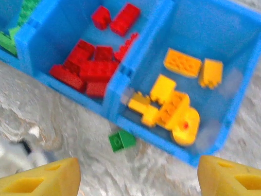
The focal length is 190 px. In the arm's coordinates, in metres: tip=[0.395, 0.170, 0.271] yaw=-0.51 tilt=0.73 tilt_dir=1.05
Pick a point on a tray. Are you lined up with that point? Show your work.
Tray: at (248, 74)
Where the gripper would land if it went straight down: (137, 154)
Error right in the picture ≈ 0.150 m
Error up in the picture ≈ 0.102 m
Picture right, in the arm's axes = (cos(yaw), sin(yaw)) = (cos(-0.51), sin(-0.51)) = (0.873, -0.488)
Picture up, in the arm's axes = (-sin(yaw), cos(yaw)) = (0.488, 0.873)
Move = error right × picture right + error up × picture up = 0.150 × (0.873, -0.488) + 0.102 × (0.488, 0.873) = (0.181, 0.016) m
New position = tip + move = (0.395, 0.170) + (0.181, 0.016) = (0.576, 0.186) m
Distance to move = √(0.181² + 0.016²) = 0.182 m
Lined up (within 0.02 m)? 0.182 ≥ 0.02, so no
